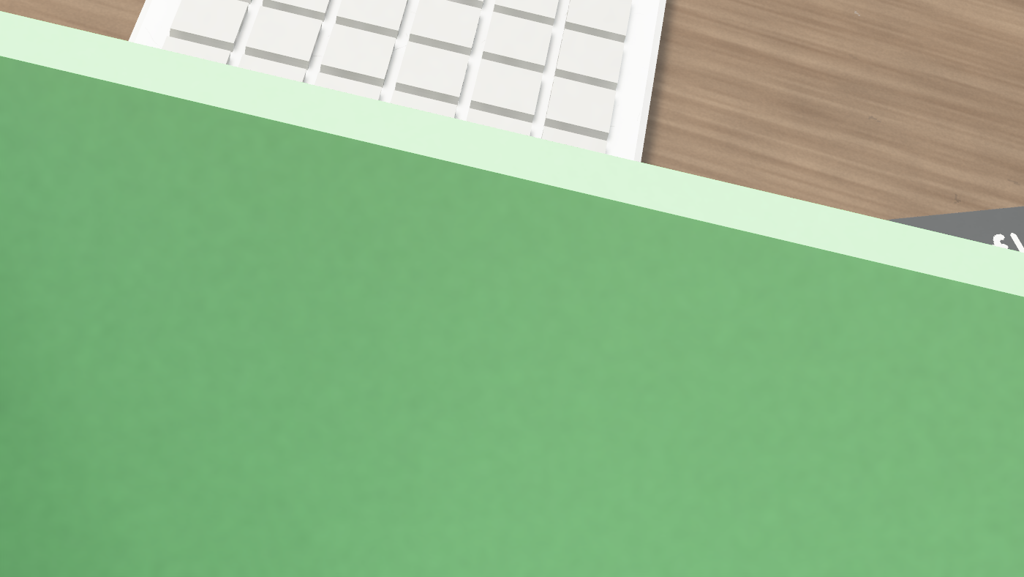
How far is point [893, 210] from me, looking through this camera?
1) 55 cm
2) 92 cm
=> 1
Length of the straight line joining point [611, 272] and point [83, 572]?
1) 15 cm
2) 6 cm
3) 10 cm
=> 3
does point [83, 572] sit further than 13 cm away from the lens
1) Yes
2) No
=> 1
Please report the distance between the lens and point [611, 272].
1) 23 cm
2) 16 cm
=> 1
Compared with point [1, 567], is point [666, 126] farther from the camera?
1) Yes
2) No
=> 1
